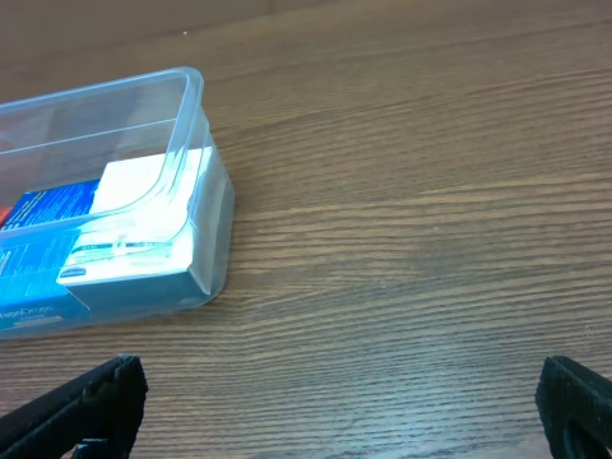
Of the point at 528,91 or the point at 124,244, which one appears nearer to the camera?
the point at 124,244

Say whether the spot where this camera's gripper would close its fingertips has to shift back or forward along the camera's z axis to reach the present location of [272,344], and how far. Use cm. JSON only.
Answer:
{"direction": "forward", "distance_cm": 14.7}

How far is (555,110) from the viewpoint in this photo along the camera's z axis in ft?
1.030

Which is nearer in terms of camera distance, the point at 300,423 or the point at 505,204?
the point at 300,423

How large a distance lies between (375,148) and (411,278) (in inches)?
5.05

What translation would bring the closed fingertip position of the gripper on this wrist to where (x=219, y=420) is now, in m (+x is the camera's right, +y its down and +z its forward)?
(-0.051, 0.066, 0.126)

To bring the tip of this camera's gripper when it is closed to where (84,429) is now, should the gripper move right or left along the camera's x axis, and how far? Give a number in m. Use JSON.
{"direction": "left", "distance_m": 0.047}

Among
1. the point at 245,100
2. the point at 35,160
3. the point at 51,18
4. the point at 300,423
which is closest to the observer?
the point at 300,423

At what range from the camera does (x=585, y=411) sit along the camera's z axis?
7.2 cm

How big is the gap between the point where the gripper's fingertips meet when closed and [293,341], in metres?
0.149

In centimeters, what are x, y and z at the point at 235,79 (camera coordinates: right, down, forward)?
(-7.7, -16.5, 46.0)

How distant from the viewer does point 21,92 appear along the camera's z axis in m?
0.561

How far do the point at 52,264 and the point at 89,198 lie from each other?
62 mm

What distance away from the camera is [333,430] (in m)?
0.203

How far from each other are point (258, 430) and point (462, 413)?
0.102 m

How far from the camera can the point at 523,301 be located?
8.72 inches

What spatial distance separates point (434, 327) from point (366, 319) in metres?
0.038

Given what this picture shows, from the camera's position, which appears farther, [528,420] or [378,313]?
[378,313]

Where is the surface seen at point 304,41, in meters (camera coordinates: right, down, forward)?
(-0.001, -0.222, 0.486)

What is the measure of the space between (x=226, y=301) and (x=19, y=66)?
0.577 meters

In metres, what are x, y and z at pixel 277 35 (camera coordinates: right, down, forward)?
(-0.034, -0.240, 0.511)

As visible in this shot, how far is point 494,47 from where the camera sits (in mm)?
392

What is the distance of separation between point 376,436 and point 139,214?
0.629 ft

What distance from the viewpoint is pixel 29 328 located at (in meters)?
0.275

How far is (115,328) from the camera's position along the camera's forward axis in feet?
0.906

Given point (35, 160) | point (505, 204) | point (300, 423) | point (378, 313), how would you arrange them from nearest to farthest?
point (300, 423) → point (378, 313) → point (505, 204) → point (35, 160)

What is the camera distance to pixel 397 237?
270mm
